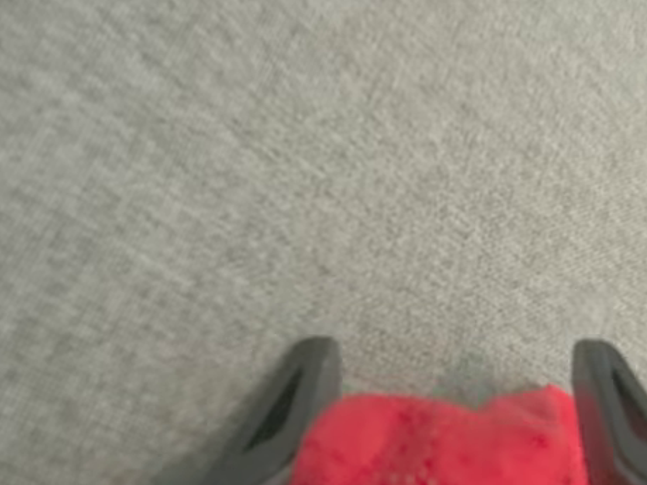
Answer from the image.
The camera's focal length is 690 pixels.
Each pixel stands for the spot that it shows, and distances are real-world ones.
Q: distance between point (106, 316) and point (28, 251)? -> The distance is about 1.0 cm.
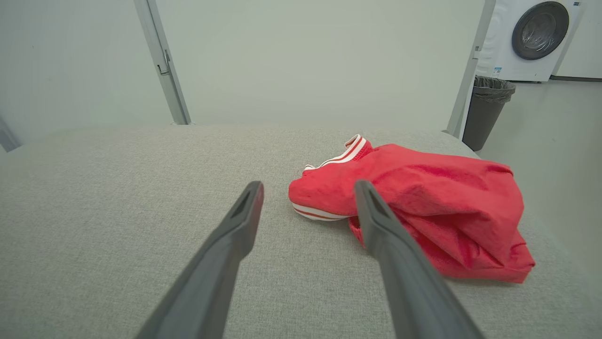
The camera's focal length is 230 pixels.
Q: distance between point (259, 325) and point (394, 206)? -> The distance is about 15.6 cm.
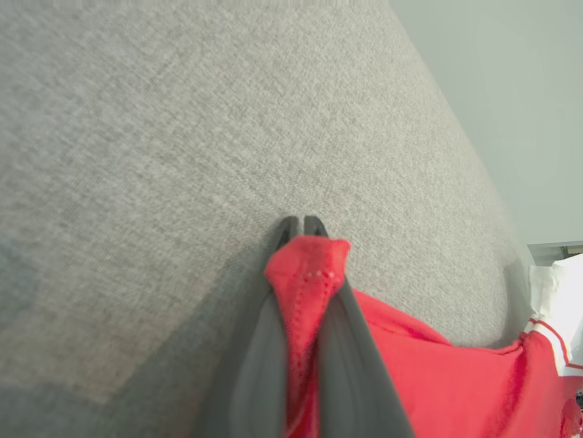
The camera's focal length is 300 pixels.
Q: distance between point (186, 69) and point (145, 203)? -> The distance is about 4.1 cm.
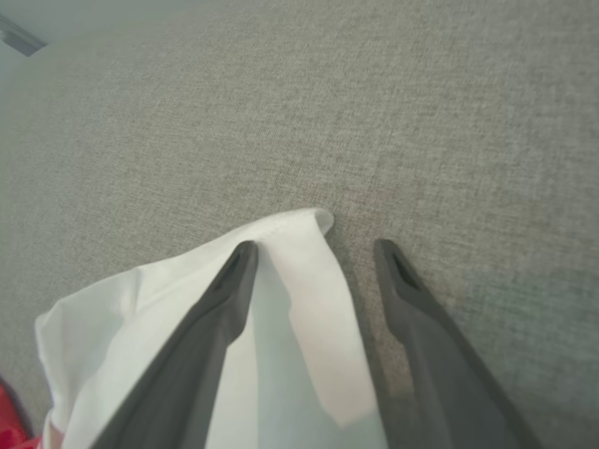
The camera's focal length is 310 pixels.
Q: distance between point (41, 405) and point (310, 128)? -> The distance is about 18.3 cm.
